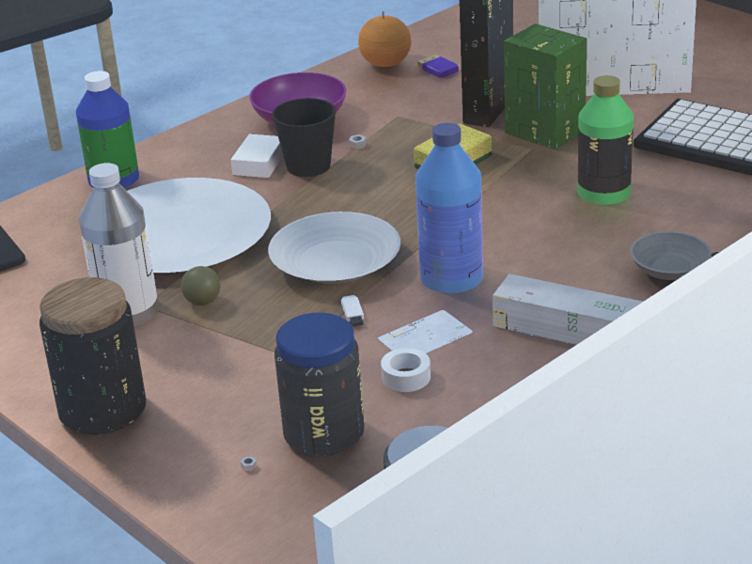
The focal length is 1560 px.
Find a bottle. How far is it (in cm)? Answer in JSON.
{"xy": [605, 145], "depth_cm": 179.8}
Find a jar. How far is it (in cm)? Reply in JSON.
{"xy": [92, 355], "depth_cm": 146.4}
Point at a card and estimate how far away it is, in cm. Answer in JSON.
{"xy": [427, 333], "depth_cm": 163.4}
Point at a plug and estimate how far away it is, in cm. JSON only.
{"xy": [438, 66], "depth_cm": 216.5}
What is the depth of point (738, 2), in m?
2.290
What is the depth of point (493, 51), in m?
1.986
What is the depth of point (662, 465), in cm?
143.6
